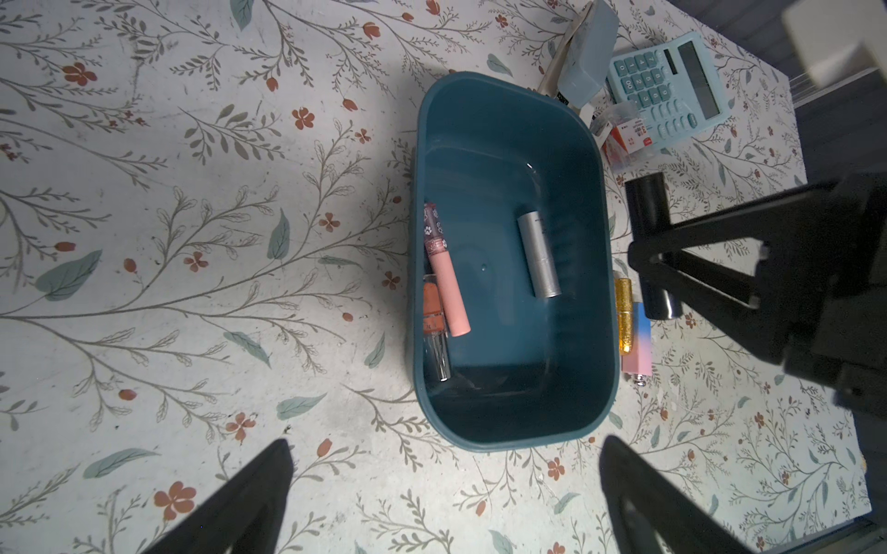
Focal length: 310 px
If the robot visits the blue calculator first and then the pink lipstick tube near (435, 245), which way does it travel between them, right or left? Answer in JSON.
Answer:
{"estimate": "left"}
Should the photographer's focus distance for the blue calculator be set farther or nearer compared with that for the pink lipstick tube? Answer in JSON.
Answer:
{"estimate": "farther"}
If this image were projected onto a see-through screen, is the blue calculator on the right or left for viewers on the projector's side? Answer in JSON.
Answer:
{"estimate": "right"}
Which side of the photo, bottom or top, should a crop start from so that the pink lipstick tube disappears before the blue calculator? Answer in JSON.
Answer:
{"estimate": "bottom"}
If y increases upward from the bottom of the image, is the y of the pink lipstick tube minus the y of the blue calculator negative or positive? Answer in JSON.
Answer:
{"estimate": "negative"}
